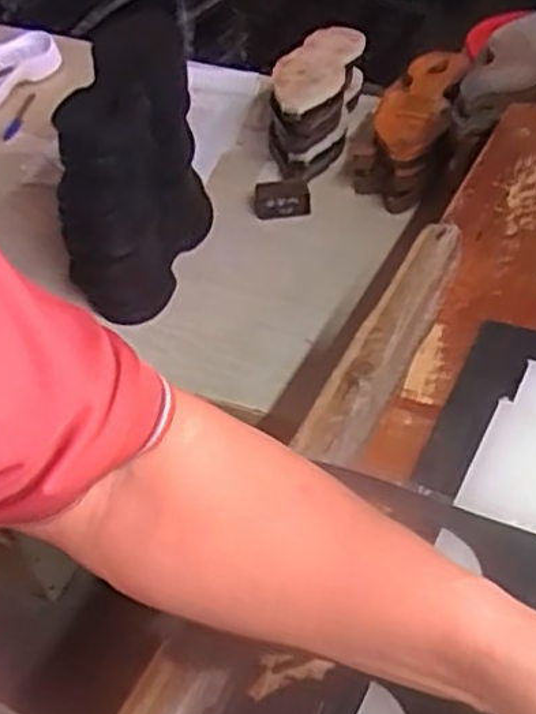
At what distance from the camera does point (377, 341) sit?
0.599 m

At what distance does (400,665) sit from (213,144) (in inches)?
41.79

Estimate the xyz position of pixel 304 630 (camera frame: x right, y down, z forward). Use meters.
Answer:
(0.016, 0.111, 0.342)

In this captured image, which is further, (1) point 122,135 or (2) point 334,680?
(1) point 122,135

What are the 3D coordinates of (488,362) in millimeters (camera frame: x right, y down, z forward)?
(165, 4, 598)

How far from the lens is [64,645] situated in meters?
1.485

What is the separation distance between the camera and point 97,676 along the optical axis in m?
1.474

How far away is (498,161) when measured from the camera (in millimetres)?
809

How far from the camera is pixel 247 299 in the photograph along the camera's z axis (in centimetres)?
98.8

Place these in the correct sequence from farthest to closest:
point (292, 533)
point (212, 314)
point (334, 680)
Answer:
1. point (212, 314)
2. point (334, 680)
3. point (292, 533)

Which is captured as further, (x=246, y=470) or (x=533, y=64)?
(x=533, y=64)

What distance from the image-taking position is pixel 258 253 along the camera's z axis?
1059mm

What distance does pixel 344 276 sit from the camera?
99.5 centimetres

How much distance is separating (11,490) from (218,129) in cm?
105.4

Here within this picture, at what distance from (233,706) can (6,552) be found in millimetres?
1154

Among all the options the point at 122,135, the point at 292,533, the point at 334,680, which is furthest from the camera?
the point at 122,135

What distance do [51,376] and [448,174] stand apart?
30.13 inches

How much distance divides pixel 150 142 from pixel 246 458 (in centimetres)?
65.4

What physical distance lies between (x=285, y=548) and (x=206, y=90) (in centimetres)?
111.8

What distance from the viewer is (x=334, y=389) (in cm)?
58.5

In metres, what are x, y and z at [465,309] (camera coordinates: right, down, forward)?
(0.162, -0.039, 0.656)

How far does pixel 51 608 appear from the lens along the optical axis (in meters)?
1.502
